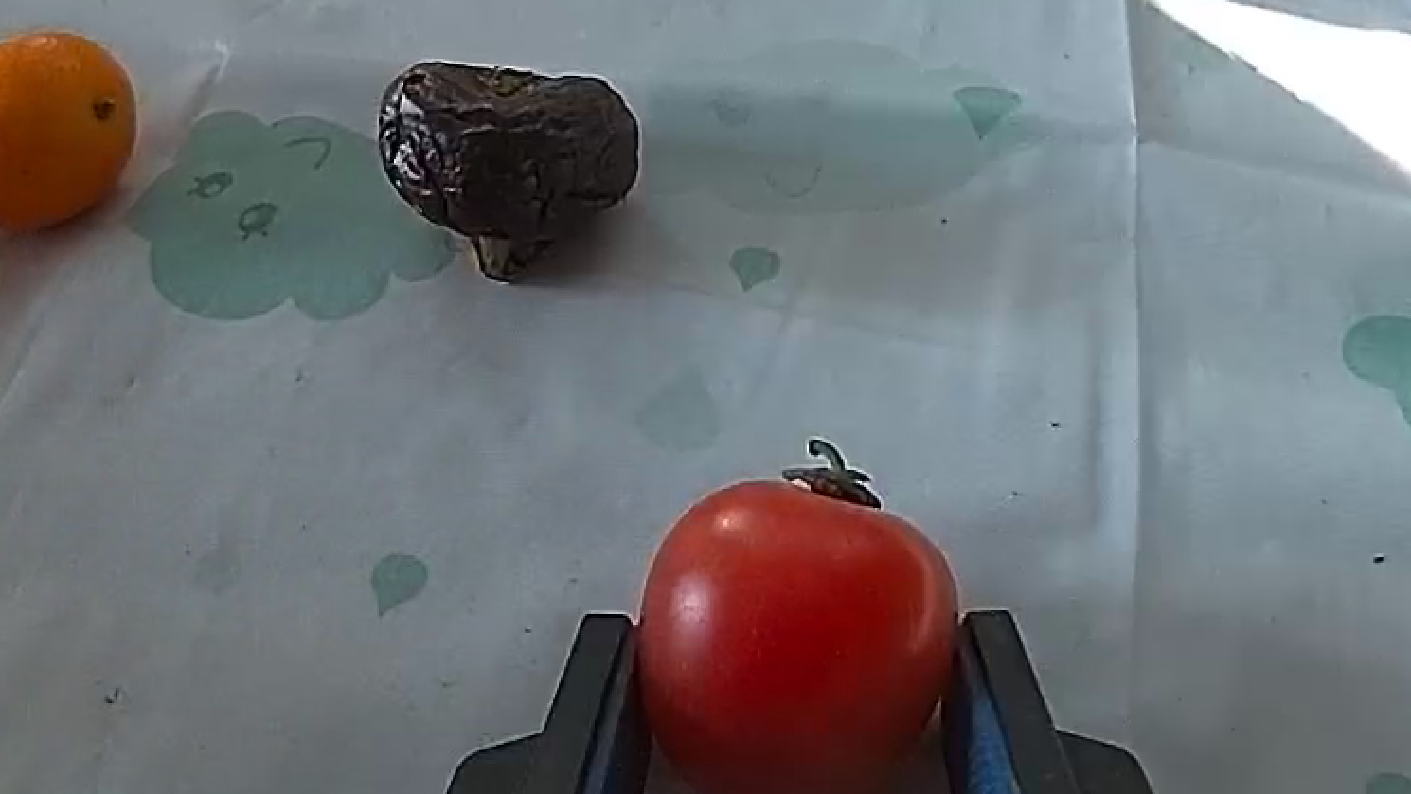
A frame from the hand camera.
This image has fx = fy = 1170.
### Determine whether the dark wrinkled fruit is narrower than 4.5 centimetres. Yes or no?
Yes.

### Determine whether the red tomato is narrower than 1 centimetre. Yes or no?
No.

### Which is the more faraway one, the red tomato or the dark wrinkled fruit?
The dark wrinkled fruit.

